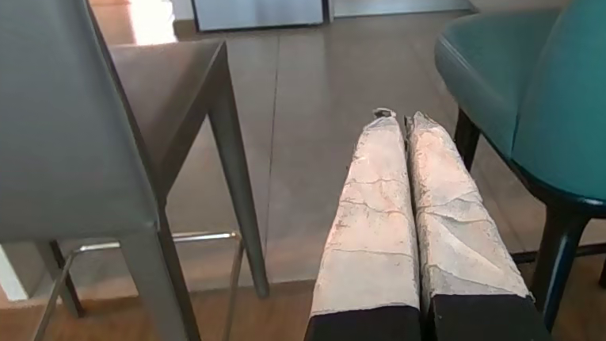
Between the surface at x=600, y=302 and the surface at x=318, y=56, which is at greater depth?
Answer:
surface at x=318, y=56
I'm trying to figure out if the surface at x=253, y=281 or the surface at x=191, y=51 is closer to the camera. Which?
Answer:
surface at x=191, y=51
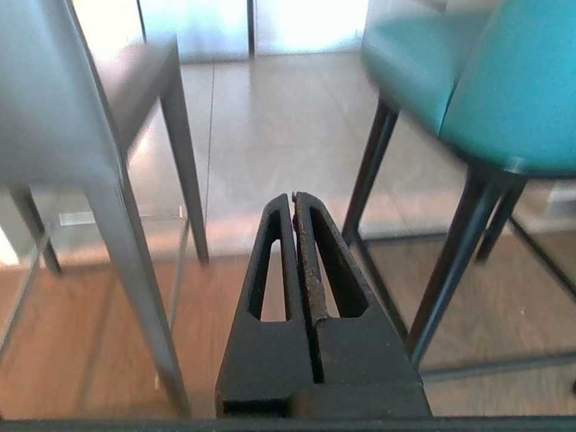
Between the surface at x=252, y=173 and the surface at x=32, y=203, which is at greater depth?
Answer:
surface at x=252, y=173
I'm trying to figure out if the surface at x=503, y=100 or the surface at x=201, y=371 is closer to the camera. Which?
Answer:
surface at x=503, y=100
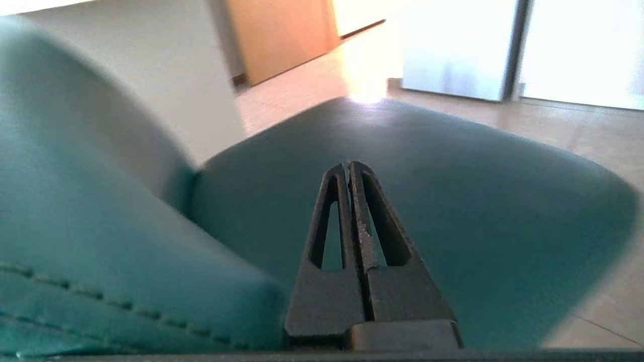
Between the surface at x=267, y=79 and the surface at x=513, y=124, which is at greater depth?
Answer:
surface at x=267, y=79
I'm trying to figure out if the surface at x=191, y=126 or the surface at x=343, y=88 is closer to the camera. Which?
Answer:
surface at x=191, y=126
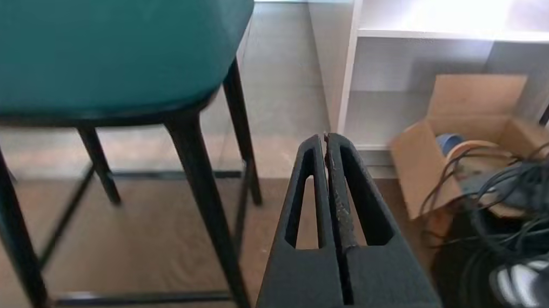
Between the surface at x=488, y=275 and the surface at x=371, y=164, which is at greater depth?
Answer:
surface at x=371, y=164
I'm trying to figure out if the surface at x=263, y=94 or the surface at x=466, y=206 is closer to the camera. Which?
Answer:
surface at x=466, y=206
